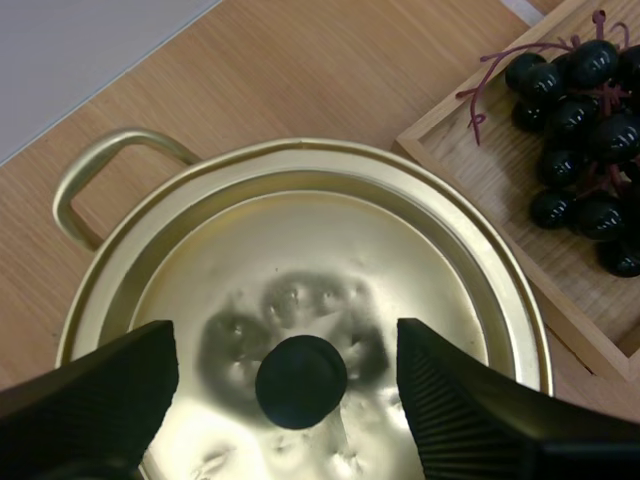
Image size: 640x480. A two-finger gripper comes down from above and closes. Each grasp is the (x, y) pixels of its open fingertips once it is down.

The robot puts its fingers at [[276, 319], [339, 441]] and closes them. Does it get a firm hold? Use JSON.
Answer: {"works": true}

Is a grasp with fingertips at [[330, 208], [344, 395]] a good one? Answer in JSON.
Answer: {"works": false, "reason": "finger_hits_object"}

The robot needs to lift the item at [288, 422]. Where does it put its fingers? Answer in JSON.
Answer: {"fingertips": [[264, 318], [348, 443]]}

